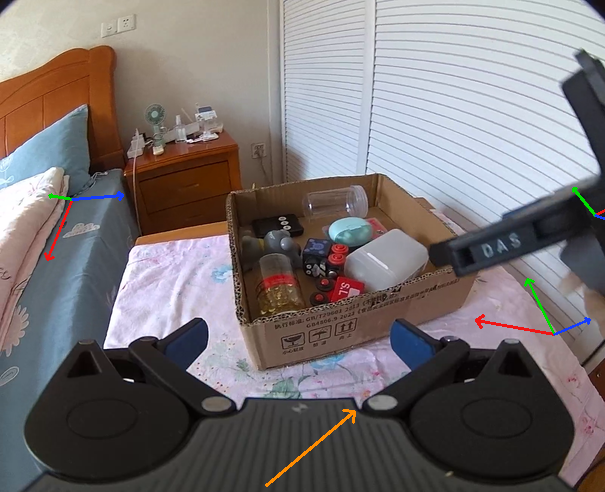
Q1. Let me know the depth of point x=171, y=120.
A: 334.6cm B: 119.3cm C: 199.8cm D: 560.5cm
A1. B

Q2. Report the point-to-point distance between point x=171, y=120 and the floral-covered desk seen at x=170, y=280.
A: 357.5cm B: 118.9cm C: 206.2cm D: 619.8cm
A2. B

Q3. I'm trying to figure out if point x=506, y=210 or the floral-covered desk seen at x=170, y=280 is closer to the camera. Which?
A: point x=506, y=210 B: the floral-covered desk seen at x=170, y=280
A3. B

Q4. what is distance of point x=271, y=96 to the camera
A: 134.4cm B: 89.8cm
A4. A

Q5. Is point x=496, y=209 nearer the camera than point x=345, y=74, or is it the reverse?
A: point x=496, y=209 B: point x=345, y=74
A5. A

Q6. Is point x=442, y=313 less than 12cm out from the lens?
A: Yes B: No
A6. B

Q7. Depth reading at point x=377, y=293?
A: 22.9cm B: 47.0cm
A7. A

